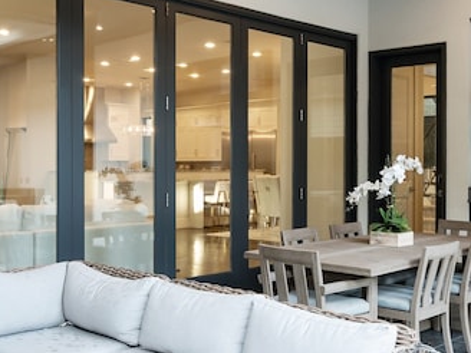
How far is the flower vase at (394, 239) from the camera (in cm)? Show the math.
Edges: (368, 239), (414, 239)
Actual size ≈ 32.6 cm
Size in the image = 414 - 368 = 46 px
Focal length ≈ 650 px
Distance from the camera = focal length · actual size / size in the image = 650 · 32.6 / 46 = 460.7 cm
